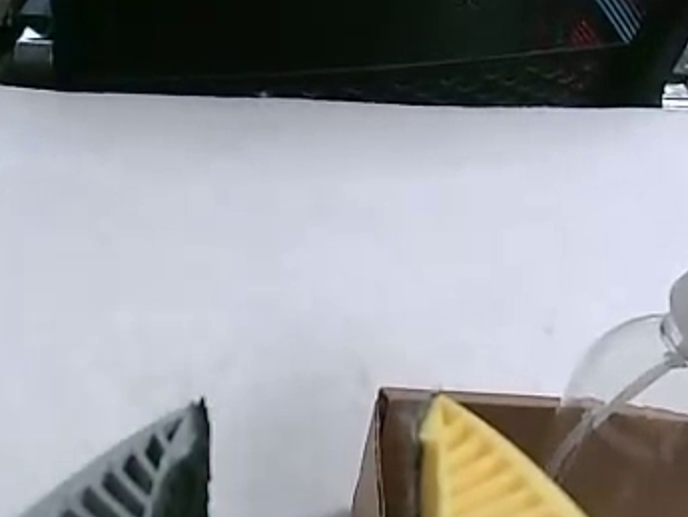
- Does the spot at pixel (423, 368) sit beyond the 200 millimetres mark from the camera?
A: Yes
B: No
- A
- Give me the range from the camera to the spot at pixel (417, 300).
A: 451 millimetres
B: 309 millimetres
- B
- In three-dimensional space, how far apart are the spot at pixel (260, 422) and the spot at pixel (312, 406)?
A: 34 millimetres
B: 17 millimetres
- B
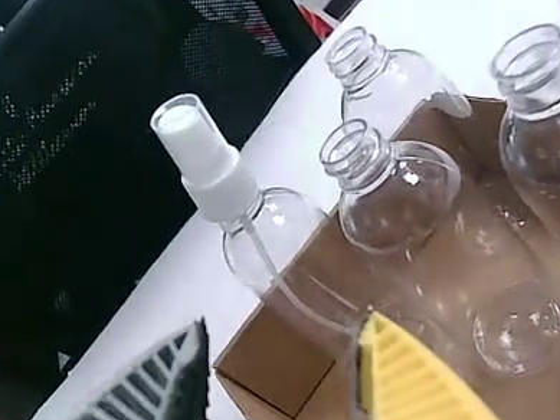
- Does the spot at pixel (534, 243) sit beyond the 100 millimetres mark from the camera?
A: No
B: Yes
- B
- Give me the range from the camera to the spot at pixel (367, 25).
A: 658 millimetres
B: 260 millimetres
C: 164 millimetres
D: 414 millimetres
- D
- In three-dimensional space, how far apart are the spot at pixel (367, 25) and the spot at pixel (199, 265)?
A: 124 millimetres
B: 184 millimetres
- B
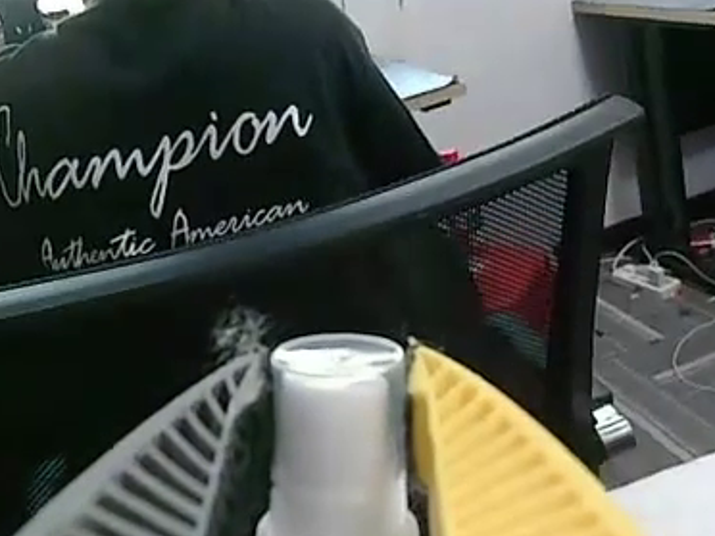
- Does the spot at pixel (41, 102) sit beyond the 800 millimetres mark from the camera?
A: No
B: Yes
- A
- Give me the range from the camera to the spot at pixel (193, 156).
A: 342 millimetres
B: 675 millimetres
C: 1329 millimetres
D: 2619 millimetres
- B
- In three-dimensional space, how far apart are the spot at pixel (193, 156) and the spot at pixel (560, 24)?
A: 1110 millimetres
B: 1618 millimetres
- B
